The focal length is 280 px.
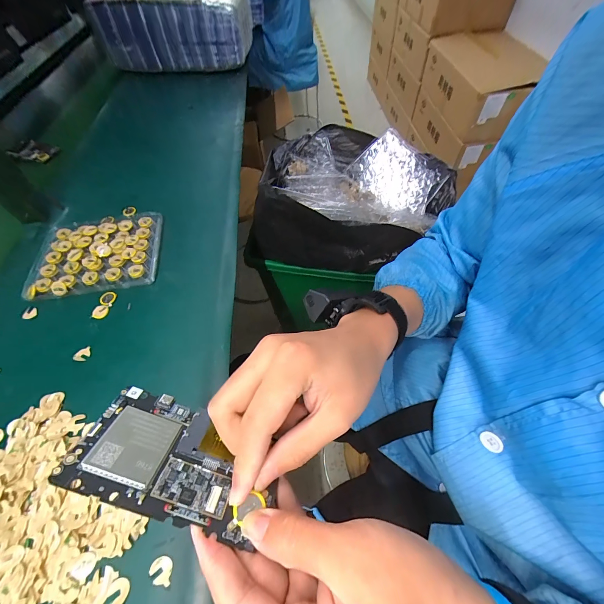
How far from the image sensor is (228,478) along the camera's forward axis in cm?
18.0

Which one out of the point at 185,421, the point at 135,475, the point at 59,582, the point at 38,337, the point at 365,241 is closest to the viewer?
the point at 135,475

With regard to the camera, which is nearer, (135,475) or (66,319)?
(135,475)

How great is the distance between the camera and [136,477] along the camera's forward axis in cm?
16.2

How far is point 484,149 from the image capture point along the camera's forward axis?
1.331 meters

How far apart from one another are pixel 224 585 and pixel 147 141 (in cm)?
69.0

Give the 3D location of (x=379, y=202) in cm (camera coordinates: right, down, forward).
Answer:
(19.7, -25.4, 70.3)

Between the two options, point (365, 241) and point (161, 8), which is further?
point (161, 8)

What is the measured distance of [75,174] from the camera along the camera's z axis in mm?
570

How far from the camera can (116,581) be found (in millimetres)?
228

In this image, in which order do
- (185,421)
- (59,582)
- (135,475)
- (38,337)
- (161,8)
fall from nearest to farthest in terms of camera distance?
(135,475)
(185,421)
(59,582)
(38,337)
(161,8)

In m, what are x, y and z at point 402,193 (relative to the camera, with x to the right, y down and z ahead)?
(0.256, -0.276, 0.699)

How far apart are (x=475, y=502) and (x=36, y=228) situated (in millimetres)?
680

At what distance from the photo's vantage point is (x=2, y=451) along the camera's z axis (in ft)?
0.910

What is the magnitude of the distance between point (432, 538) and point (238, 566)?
0.268 m

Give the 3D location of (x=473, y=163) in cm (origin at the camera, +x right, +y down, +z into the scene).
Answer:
(86.1, -69.5, 138.6)

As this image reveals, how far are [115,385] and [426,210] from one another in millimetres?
715

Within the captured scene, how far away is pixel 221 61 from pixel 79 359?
906 millimetres

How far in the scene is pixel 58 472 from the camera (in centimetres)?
15.3

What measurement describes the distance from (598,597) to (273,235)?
552mm

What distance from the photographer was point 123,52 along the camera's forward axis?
2.167 ft

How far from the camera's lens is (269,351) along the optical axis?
0.186 metres

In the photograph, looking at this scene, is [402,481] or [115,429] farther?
[402,481]
